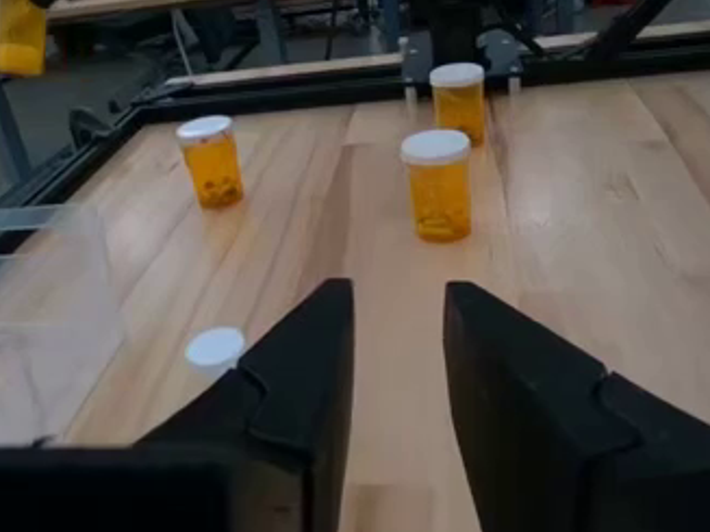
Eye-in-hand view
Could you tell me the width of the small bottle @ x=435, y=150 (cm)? 4 centimetres
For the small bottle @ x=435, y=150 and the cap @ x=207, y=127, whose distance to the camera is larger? the cap
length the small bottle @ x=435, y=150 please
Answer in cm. 8 centimetres
